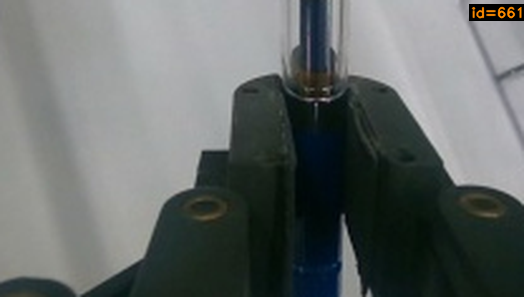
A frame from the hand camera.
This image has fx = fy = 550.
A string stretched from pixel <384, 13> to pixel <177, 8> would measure 92 millimeters.
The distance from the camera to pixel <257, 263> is 77 millimeters.
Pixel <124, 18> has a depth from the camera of 213 millimeters.
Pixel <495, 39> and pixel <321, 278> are 178 millimeters apart.
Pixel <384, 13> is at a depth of 240 millimeters.
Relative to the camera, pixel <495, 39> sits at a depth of 238 millimeters.
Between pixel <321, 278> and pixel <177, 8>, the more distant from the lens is pixel <177, 8>.
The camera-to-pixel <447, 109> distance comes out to 239 millimeters.
